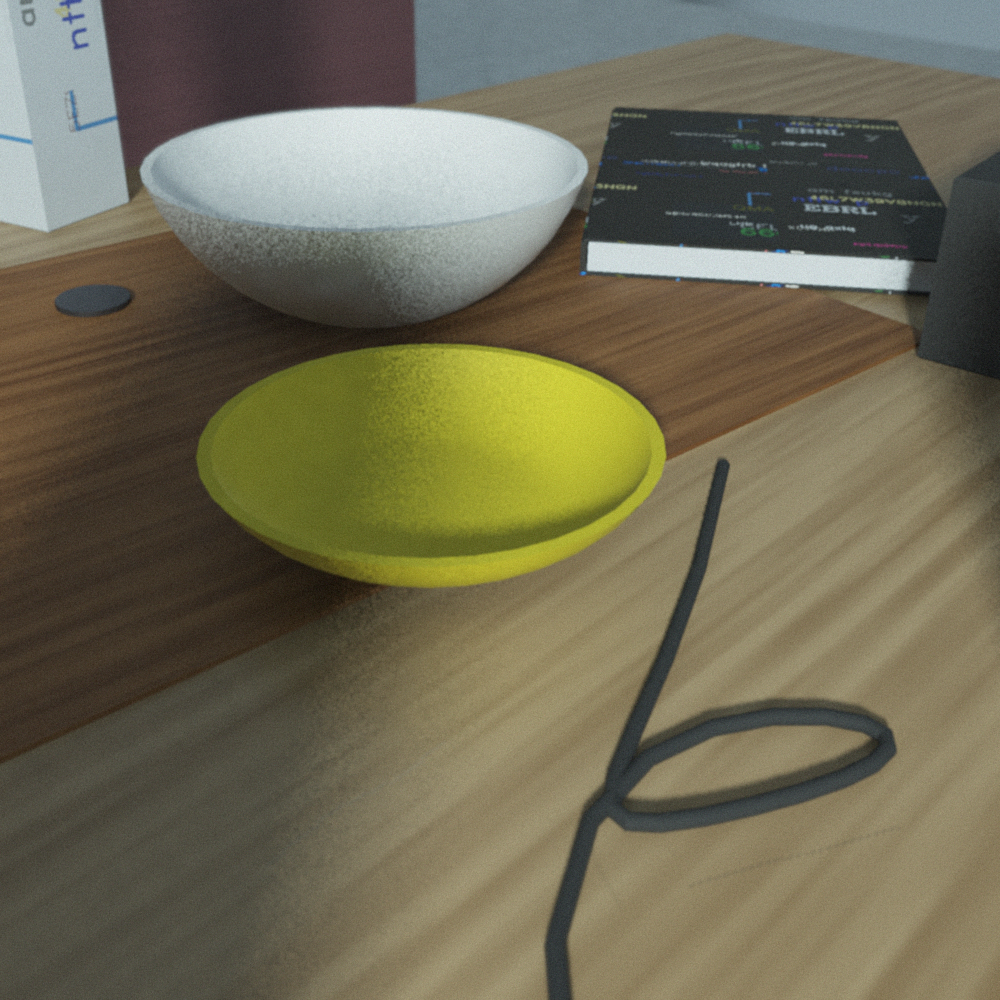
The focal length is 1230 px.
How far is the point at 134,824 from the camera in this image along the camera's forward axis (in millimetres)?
200

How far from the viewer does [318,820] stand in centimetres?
20.1

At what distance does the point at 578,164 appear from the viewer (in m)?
0.38

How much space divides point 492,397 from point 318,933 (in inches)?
6.16

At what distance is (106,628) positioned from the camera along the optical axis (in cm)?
24.2

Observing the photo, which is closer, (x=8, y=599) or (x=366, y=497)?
(x=8, y=599)

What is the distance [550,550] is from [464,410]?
0.08 meters

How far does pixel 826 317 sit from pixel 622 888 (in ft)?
0.79

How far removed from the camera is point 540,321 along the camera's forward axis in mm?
379

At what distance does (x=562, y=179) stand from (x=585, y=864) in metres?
0.25

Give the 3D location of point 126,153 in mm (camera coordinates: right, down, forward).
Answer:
(-259, -241, 856)

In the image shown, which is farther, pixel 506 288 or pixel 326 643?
pixel 506 288

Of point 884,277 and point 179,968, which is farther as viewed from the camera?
point 884,277

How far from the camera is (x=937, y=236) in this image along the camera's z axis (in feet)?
1.36

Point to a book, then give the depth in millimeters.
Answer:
(763,202), 444 millimeters

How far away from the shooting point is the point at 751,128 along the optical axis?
53.4 centimetres

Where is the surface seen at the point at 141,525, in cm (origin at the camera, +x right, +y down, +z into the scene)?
(-8.0, 0.6, 27.5)

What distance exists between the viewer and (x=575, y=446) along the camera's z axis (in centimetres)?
29.2
